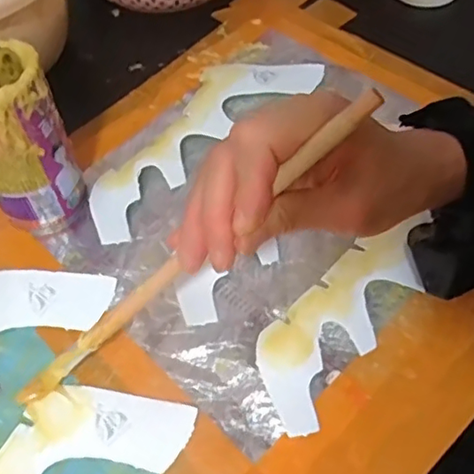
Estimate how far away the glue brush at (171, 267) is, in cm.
28.7
